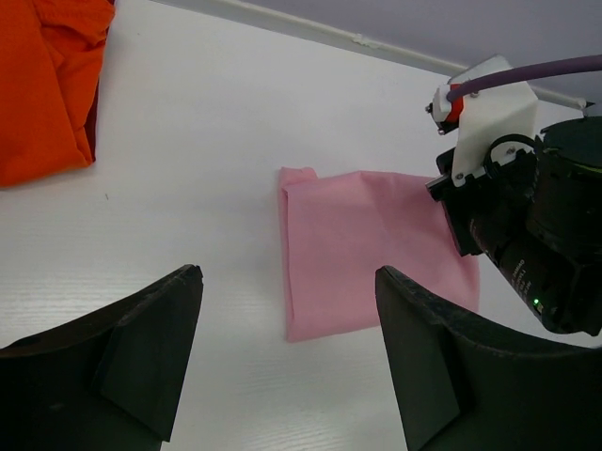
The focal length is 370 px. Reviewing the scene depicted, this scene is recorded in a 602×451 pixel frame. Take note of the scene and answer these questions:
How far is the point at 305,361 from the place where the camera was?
1.256ft

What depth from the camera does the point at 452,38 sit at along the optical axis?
1.839 ft

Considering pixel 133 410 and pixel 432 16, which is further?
pixel 432 16

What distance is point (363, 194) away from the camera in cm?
43.2

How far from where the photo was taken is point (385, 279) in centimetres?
13.3

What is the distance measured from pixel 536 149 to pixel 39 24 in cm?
38.8

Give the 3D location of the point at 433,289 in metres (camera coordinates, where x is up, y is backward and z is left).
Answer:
(-0.073, -0.451, -0.159)

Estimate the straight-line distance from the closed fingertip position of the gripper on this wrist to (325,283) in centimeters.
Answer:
25.0

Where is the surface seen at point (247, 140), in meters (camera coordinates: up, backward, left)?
(0.104, -0.423, 0.064)

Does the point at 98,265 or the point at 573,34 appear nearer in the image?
the point at 98,265

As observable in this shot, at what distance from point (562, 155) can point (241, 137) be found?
32.3cm

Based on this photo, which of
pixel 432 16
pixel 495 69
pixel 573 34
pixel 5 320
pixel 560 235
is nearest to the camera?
pixel 560 235

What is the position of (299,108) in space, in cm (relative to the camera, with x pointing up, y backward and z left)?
(15.3, -46.1, 0.5)

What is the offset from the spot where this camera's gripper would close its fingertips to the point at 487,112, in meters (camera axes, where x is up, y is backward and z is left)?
(0.091, -0.080, -0.121)

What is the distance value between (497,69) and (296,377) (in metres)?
0.32

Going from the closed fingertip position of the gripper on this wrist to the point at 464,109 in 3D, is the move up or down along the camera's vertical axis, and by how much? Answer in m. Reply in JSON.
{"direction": "up", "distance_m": 0.093}

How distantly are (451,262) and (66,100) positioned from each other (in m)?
0.45

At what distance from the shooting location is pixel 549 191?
7.24 inches

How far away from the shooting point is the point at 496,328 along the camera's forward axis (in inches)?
3.25

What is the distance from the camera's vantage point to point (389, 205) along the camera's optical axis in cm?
44.2

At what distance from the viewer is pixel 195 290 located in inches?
5.49

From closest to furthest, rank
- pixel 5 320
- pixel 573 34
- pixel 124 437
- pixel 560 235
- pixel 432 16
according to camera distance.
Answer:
pixel 124 437
pixel 560 235
pixel 5 320
pixel 432 16
pixel 573 34

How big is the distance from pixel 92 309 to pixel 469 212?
12.93 inches

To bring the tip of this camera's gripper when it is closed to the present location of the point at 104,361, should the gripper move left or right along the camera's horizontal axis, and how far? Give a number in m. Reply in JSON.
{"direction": "left", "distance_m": 0.036}

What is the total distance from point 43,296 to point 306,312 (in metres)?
0.24

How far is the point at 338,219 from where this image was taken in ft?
1.36

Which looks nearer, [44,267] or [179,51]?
[44,267]
